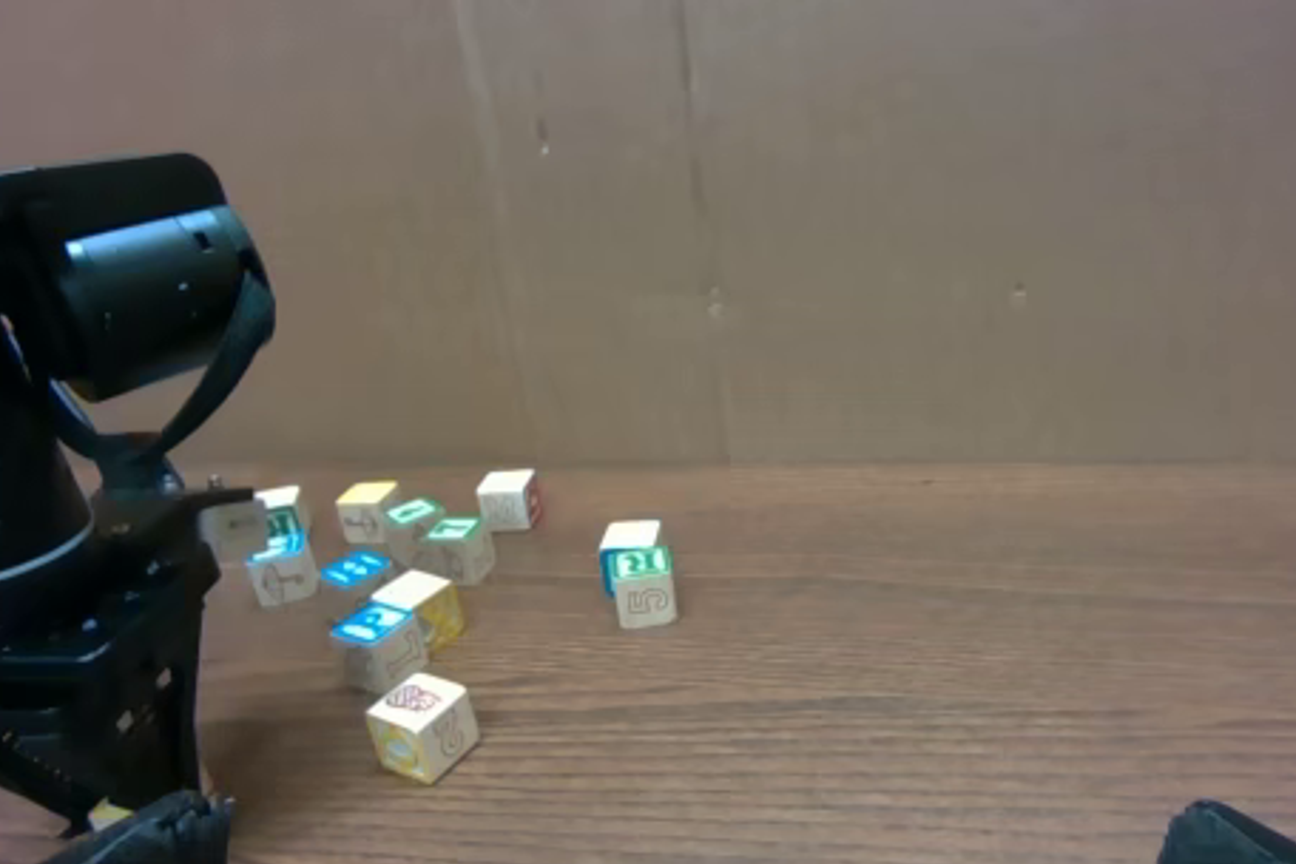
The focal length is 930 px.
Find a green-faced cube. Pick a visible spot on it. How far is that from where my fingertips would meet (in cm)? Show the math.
Where the fingertips would meet: at (720, 846), depth ~ 9.5 cm
Green-faced cube: at (646, 564), depth ~ 47.2 cm
Ahead = object depth - fingertip depth = 47.2 - 9.5 = 37.7 cm
Right of the fingertips ~ -3.9 cm
Down from the fingertips ~ -0.6 cm
Distance = sqrt(ahead**2 + right**2 + down**2) = sqrt(37.7**2 + (-3.9)**2 + (-0.6)**2) = 37.9 cm
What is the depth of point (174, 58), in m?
0.622
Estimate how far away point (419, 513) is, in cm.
55.5
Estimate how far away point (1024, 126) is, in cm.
52.2
